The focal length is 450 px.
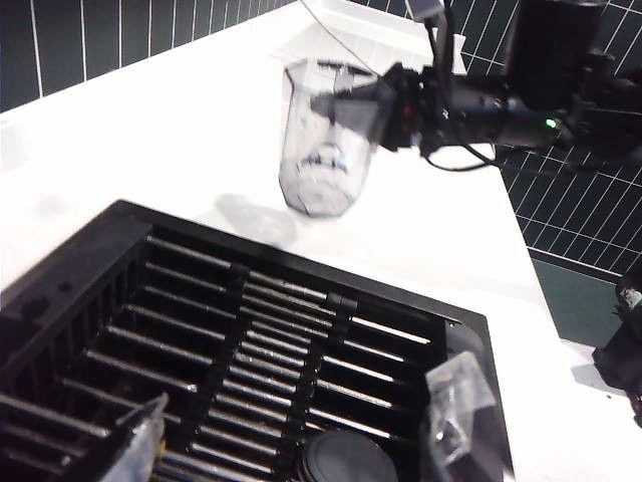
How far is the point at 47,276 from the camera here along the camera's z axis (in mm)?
359

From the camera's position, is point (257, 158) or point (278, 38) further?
point (278, 38)

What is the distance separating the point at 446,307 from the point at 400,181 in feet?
0.928

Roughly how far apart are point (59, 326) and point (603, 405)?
505 mm

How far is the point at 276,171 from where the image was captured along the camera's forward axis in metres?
0.617

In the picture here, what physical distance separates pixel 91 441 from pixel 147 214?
0.751ft

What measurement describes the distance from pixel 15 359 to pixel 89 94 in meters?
0.367

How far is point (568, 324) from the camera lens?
5.865ft

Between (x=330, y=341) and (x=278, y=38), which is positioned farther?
(x=278, y=38)

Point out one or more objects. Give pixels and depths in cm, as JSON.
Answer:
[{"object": "white tabletop", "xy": [181, 130], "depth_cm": 64.5}, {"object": "round drain plug", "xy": [337, 457], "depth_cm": 35.7}, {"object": "dark slatted rack", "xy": [250, 341], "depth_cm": 44.9}]

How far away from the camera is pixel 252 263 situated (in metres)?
0.451

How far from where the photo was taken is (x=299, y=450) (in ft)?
1.201

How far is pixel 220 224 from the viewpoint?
48.9 cm

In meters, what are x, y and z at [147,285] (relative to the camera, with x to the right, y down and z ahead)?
(-0.184, 0.044, 0.463)

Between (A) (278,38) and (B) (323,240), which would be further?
(A) (278,38)

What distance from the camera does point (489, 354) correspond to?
0.416m

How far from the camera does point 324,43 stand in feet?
4.341

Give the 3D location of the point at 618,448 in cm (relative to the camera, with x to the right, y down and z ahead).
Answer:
(26.5, 18.9, 41.8)
